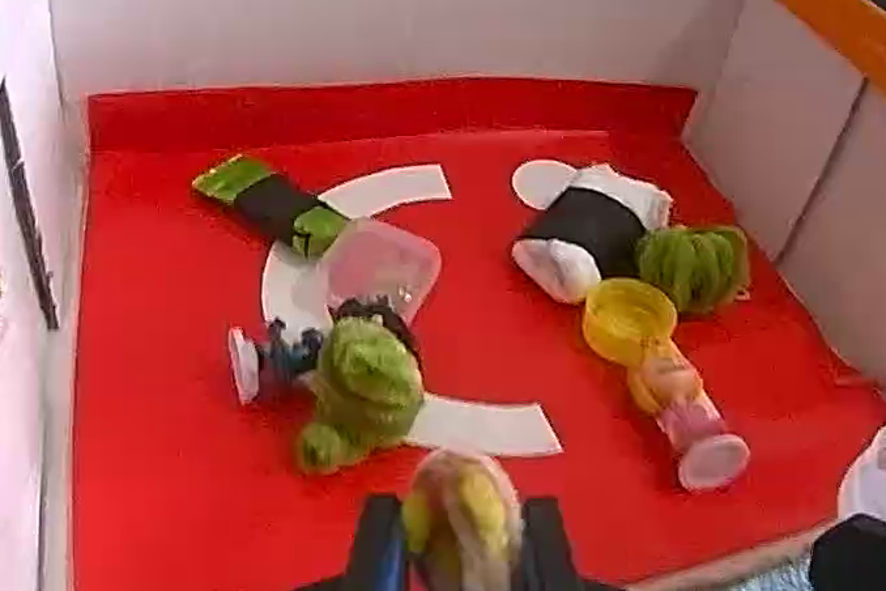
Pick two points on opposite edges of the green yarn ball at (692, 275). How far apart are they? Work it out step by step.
Actual span ~ 3.1 cm
Opposite edges: (692, 226), (692, 317)
Apparent span = 317 - 226 = 91 px
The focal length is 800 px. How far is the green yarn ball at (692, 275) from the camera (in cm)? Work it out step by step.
Depth = focal length * actual span / apparent span = 800 * 3.1 / 91 = 27.3 cm
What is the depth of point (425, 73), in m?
0.304
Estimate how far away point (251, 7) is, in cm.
26.4
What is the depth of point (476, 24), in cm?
29.5
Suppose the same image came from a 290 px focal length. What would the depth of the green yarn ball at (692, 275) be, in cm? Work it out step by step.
Depth = focal length * actual span / apparent span = 290 * 3.1 / 91 = 9.9 cm
